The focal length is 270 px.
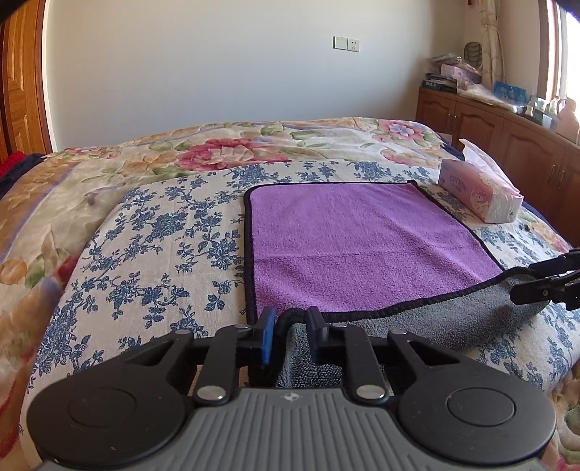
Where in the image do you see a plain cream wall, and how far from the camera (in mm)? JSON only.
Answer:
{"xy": [218, 73], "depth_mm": 1256}

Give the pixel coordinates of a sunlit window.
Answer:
[566,54]

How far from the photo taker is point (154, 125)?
52.89 inches

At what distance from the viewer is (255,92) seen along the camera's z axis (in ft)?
4.531

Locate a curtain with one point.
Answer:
(489, 40)

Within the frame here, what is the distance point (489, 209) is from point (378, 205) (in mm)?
189

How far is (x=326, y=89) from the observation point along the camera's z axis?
144.9 centimetres

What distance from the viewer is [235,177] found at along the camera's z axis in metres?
0.441

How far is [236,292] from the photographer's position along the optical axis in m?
0.222

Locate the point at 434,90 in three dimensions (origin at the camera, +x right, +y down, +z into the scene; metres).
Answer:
(0.928, -1.064, 1.377)

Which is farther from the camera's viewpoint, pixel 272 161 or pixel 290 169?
pixel 272 161

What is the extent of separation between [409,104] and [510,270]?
1.823 m

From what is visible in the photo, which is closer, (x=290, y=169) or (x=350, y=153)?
(x=290, y=169)

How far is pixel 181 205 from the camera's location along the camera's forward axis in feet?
1.162

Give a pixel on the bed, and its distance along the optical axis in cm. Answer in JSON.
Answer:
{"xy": [109, 174], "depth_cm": 52.0}

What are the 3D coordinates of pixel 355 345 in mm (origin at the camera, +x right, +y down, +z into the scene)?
(20, 31, 84)

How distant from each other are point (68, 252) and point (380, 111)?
6.085ft

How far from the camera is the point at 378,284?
229 millimetres

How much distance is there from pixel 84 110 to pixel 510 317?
1.999 meters

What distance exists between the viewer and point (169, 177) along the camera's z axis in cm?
45.3

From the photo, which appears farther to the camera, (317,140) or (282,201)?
(317,140)

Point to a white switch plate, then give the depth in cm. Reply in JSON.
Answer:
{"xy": [343, 44], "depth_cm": 127.5}
